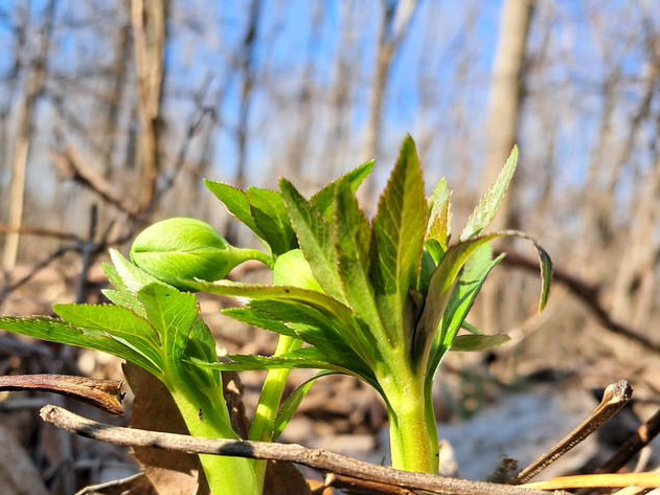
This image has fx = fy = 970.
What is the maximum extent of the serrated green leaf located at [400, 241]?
1.5 inches.
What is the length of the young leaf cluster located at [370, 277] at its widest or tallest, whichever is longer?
2.6 inches.
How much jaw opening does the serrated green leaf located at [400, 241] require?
0.4 inches.
